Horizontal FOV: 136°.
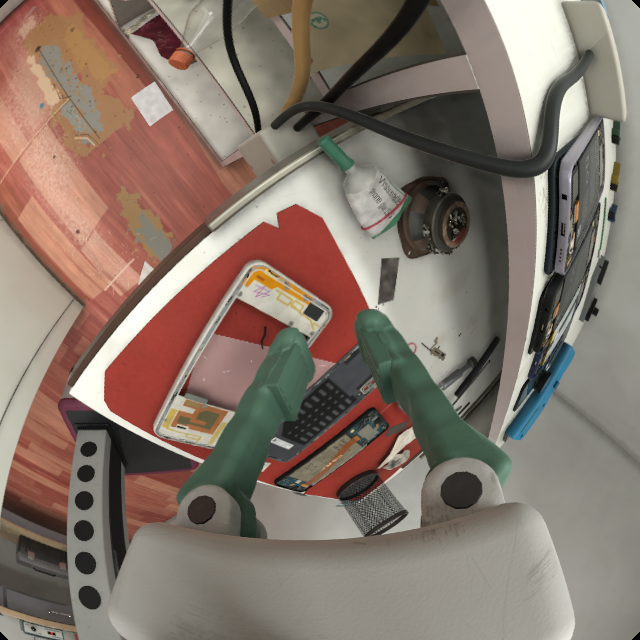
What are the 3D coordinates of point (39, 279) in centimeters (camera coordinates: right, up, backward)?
(-78.0, 11.3, -45.0)

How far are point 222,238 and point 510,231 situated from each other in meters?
0.159

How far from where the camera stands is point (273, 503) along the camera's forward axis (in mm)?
1095

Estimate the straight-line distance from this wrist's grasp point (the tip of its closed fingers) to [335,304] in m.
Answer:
0.070

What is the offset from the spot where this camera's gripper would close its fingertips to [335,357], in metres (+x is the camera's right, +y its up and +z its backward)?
(0.006, -0.020, -0.092)

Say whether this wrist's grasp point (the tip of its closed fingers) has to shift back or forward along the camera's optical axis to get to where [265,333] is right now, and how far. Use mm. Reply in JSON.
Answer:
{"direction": "forward", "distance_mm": 46}

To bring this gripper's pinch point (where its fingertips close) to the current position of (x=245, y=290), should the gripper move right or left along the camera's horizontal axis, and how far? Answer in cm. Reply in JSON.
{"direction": "left", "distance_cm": 5.1}

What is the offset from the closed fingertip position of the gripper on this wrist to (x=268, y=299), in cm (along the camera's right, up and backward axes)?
(-3.9, 2.5, -3.0)

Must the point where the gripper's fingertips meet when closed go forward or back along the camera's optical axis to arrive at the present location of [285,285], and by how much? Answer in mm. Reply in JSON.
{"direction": "forward", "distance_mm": 31}

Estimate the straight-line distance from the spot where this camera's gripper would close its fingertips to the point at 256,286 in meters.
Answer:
0.060

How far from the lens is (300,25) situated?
0.288 feet

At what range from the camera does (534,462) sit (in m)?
0.681

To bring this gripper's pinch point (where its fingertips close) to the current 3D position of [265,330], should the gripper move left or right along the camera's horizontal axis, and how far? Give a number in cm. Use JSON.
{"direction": "left", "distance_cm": 4.4}

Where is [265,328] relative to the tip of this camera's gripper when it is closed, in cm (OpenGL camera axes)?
(-4.4, 0.7, -4.5)

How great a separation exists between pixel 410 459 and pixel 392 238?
1.500ft

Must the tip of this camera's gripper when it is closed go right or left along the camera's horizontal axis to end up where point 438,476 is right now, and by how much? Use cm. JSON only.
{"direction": "right", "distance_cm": 1.9}

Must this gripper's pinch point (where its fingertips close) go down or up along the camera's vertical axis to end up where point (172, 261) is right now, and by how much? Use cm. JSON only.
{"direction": "up", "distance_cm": 4.6}

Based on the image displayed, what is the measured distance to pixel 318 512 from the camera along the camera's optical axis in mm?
979

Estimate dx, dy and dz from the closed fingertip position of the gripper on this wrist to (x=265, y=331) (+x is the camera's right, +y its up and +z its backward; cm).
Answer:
(-4.4, 0.4, -4.6)
